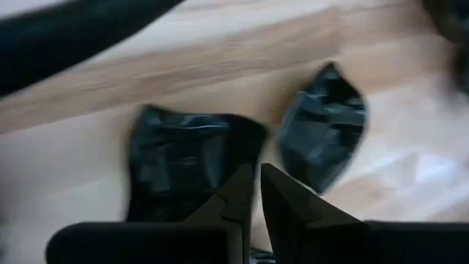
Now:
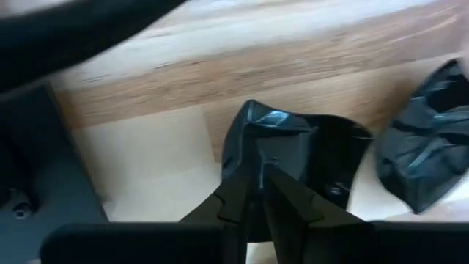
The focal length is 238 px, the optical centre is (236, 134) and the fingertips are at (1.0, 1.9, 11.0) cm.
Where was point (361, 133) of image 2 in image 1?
[259, 129]
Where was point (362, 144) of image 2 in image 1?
[259, 141]
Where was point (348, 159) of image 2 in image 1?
[250, 155]
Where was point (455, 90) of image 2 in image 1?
[336, 88]
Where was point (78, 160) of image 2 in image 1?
out of view
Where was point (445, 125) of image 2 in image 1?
[335, 117]
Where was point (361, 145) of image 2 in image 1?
[259, 142]
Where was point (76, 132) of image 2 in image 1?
out of view
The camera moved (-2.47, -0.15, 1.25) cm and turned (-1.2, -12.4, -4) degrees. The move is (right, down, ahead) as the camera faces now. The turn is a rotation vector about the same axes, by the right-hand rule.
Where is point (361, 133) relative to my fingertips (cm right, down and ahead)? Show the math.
Same point in image 1: (259, 129)
Lens distortion: small
Corrected for the turn = (259, 129) rotated by (1.2, 12.4, 4) degrees = (313, 127)
Parallax in x = 313 - 361 = -48 px
Pixels from centre = 313 - 236 = 77 px
Depth = (focal length · move right - pixels from centre · move ahead) / parallax = (238 · (-2.47) - 77 · 1.25) / (-48) = (-587.86 - 96.25) / (-48) = -684.11 / (-48) = 14.3 cm
Right of the camera = (x - centre x) · depth / focal length = (361 - 236) · 14.3 / 238 = 7.5 cm
Down from the camera = (y - centre y) · depth / focal length = (133 - 134) · 14.3 / 238 = -0.1 cm
Offset = (right, down, depth) - fingertips = (7.5, -0.1, 14.3) - (1.0, 1.9, 11.0) = (6.5, -2.0, 3.3) cm
Between the fingers? no
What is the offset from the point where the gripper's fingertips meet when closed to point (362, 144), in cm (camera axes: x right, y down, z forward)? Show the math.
Same point in image 1: (259, 141)
Lens distortion: small
Corrected for the turn = (259, 141) rotated by (1.2, 12.4, 4) degrees = (312, 140)
Parallax in x = 312 - 362 = -50 px
Pixels from centre = 312 - 236 = 76 px
Depth = (focal length · move right - pixels from centre · move ahead) / parallax = (238 · (-2.47) - 76 · 1.25) / (-50) = (-587.86 - 95) / (-50) = -682.86 / (-50) = 13.7 cm
Right of the camera = (x - centre x) · depth / focal length = (362 - 236) · 13.7 / 238 = 7.3 cm
Down from the camera = (y - centre y) · depth / focal length = (144 - 134) · 13.7 / 238 = 0.6 cm
Offset = (right, down, depth) - fingertips = (7.3, 0.6, 13.7) - (1.0, 1.9, 11.0) = (6.3, -1.3, 2.7) cm
Between the fingers? no
